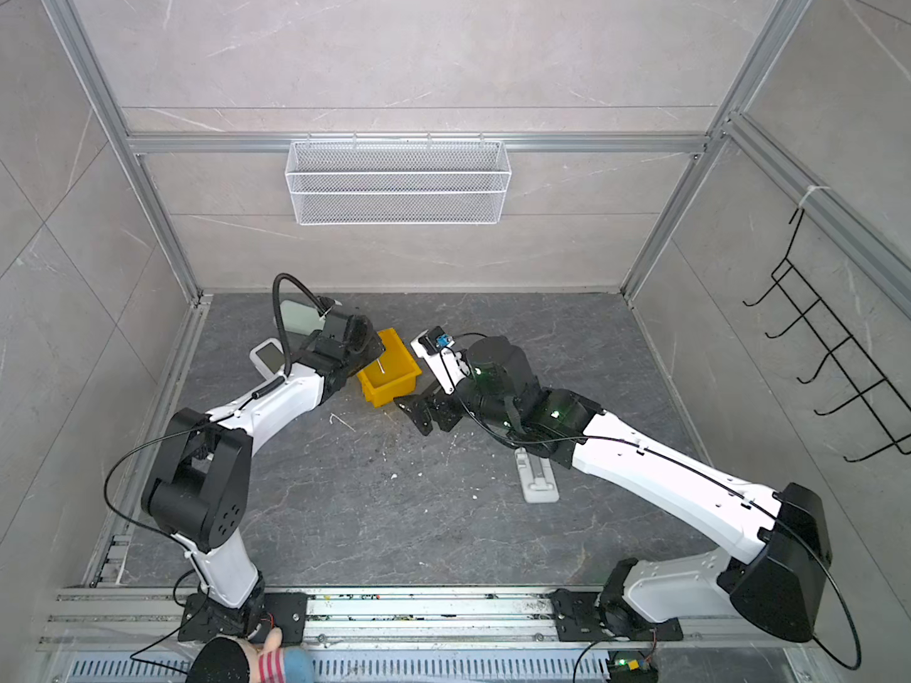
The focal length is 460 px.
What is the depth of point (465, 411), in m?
0.640
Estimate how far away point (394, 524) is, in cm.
84.9
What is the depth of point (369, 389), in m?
0.953
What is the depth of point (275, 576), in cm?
79.4
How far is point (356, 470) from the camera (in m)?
0.915
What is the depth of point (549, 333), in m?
1.152
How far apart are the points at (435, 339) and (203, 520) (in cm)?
35.1
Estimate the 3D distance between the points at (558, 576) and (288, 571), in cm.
47.0
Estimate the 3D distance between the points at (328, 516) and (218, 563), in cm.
32.7
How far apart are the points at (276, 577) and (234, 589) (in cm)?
19.6
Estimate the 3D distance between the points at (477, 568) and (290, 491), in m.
0.374
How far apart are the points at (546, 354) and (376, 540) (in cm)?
58.9
